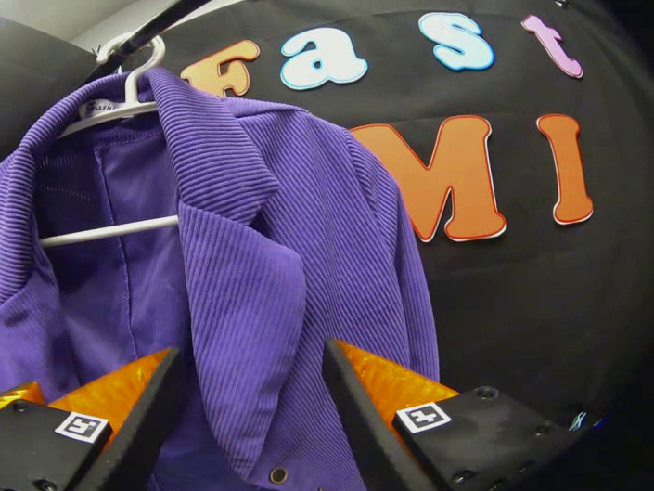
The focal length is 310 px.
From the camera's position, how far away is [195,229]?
15.5cm

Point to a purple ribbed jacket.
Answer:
(241, 269)

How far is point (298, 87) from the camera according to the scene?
2.349ft

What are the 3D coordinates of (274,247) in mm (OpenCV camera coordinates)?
(-32, 1, 180)

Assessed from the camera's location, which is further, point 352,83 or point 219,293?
point 352,83

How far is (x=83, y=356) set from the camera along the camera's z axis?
172 mm

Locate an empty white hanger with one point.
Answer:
[110,232]

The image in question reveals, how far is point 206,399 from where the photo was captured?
0.152 m

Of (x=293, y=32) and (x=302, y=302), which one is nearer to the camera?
(x=302, y=302)

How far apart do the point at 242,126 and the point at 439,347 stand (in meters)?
0.738

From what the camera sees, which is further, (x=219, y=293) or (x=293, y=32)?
(x=293, y=32)

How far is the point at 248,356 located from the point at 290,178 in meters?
0.138

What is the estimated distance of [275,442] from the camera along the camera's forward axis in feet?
0.630

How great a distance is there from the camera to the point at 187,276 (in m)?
0.155

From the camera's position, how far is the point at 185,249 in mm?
155

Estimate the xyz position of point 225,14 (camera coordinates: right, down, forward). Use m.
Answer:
(-0.300, -0.990, 0.745)

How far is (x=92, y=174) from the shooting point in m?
0.176

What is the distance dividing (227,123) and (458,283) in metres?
0.662

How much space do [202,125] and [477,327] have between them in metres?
0.771
